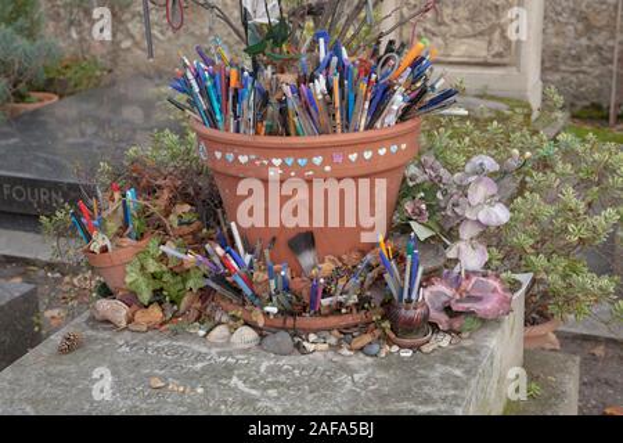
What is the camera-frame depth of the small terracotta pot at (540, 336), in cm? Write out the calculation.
Edges: (524, 343), (560, 343)
Real span across the view ≈ 11.6 cm
Apparent span = 560 − 524 = 36 px
Focal length ≈ 830 px
Distance from the camera = focal length × real span ÷ apparent span = 830 × 11.6 ÷ 36 = 267.4 cm
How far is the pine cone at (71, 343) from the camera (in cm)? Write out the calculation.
Edges: (58, 343), (81, 343)
Real span across the view ≈ 5.3 cm
Apparent span = 81 − 58 = 23 px
Distance from the camera = focal length × real span ÷ apparent span = 830 × 5.3 ÷ 23 = 191.3 cm
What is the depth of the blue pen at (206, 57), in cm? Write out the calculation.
Edges: (195, 46), (213, 66)
Real span across the view ≈ 6.6 cm
Apparent span = √((213 − 195)² + (66 − 46)²) = 27 px
Distance from the camera = focal length × real span ÷ apparent span = 830 × 6.6 ÷ 27 = 202.9 cm
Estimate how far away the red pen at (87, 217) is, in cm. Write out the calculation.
Edges: (80, 199), (94, 234)
Real span across the view ≈ 9.5 cm
Apparent span = √((94 − 80)² + (234 − 199)²) = 38 px
Distance from the camera = focal length × real span ÷ apparent span = 830 × 9.5 ÷ 38 = 207.5 cm
